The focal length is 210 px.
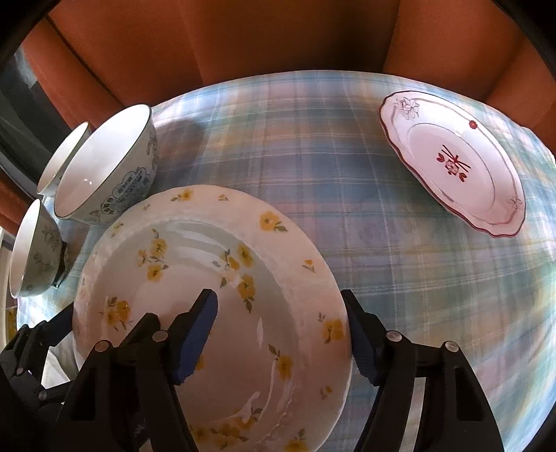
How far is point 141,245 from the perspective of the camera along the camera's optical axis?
0.438 ft

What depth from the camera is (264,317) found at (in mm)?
111

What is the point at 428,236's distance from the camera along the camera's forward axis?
131 mm

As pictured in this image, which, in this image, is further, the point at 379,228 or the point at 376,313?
the point at 379,228

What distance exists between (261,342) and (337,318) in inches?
1.79

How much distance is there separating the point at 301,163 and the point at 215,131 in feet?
0.345

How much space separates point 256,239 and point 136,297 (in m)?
0.107

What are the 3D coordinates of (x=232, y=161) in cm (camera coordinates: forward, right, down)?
(18.0, -4.0, -6.9)

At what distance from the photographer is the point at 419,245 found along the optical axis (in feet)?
0.427

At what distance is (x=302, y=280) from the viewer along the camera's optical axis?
101 millimetres

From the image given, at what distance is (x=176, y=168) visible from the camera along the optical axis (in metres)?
0.189

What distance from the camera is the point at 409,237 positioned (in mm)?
133

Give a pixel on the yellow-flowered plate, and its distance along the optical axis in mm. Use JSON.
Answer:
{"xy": [243, 278], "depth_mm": 122}

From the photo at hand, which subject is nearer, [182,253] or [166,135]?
[182,253]

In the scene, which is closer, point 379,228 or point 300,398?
point 300,398

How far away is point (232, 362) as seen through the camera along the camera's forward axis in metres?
0.112

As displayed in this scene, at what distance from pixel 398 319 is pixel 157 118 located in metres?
0.356

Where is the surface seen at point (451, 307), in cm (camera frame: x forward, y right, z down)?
(10.9, 12.5, 4.9)
